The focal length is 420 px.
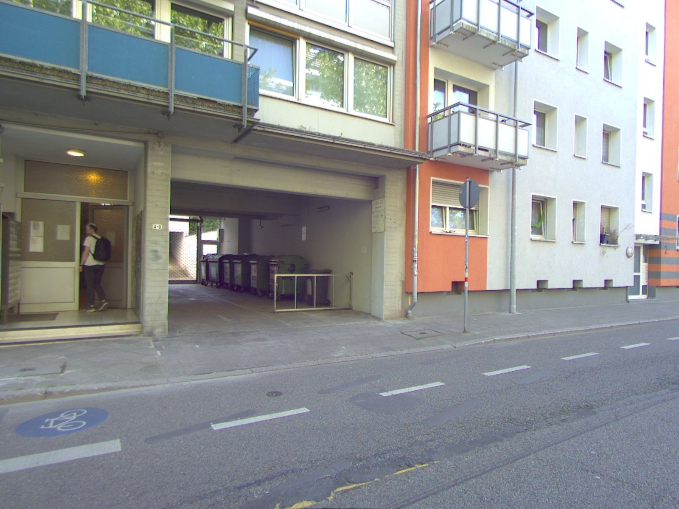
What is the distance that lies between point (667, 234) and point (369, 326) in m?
15.1

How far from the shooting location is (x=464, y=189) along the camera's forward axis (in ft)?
29.4

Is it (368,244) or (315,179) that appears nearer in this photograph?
(315,179)

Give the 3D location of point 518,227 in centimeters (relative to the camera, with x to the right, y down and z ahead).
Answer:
(530, -78, 1241)

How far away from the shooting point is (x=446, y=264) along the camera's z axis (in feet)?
35.8

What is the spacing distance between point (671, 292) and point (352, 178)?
1610 cm

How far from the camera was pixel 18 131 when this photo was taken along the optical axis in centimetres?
697

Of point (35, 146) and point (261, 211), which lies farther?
point (261, 211)

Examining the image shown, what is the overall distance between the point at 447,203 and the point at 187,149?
22.0 ft

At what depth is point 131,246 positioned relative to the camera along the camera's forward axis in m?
9.52

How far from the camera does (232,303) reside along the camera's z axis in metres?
11.6

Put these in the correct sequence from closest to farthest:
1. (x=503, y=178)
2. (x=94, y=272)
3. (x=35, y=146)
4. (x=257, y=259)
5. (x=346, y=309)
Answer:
(x=35, y=146) → (x=94, y=272) → (x=346, y=309) → (x=503, y=178) → (x=257, y=259)

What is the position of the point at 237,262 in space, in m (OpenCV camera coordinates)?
(-3.93, 0.30, 16.12)

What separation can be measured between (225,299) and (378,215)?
18.0 feet

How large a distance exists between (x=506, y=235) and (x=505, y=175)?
1.63m

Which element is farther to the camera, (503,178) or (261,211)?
(261,211)

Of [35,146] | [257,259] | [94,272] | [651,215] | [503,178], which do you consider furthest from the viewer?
[651,215]

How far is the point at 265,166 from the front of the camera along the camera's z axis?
357 inches

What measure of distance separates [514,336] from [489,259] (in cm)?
340

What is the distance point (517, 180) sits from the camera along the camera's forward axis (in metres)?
12.3

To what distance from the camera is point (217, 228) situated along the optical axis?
21.1m

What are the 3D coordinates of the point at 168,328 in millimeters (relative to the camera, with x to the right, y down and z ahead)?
(-3175, 1326, 7743)

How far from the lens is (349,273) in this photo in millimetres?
11563
